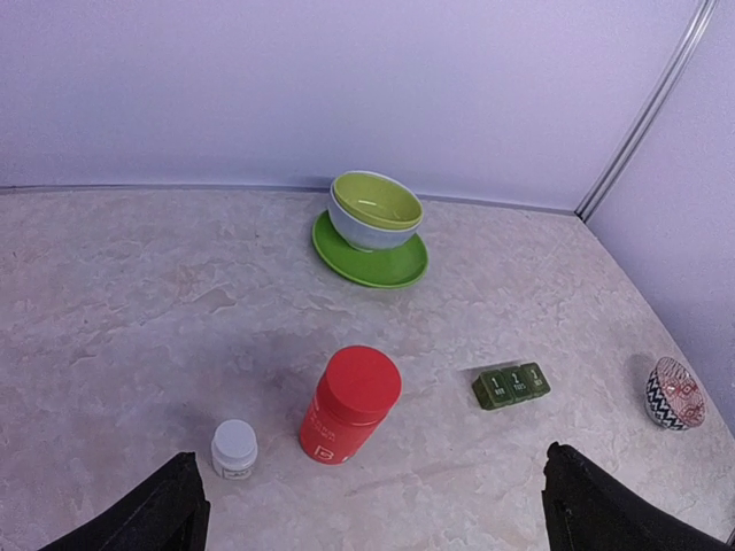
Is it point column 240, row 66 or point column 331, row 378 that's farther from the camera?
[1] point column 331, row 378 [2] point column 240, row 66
2
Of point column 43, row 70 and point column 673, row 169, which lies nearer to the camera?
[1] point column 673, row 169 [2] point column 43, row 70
2
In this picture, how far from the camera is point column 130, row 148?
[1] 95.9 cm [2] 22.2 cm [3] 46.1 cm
3
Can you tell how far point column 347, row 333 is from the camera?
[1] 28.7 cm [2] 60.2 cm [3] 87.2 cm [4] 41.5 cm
4
